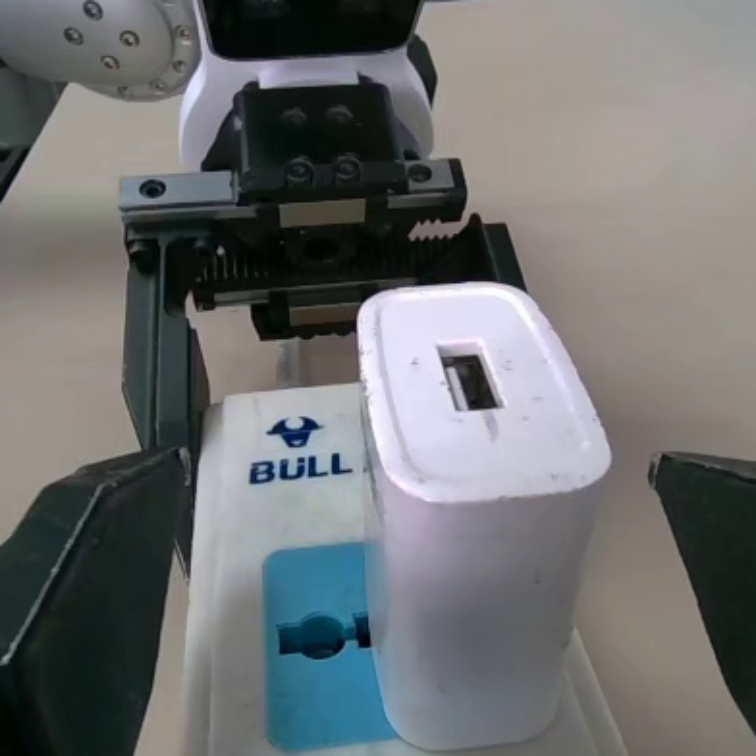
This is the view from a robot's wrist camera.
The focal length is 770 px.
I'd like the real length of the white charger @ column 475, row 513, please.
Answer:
It measures roughly 2.4 inches.
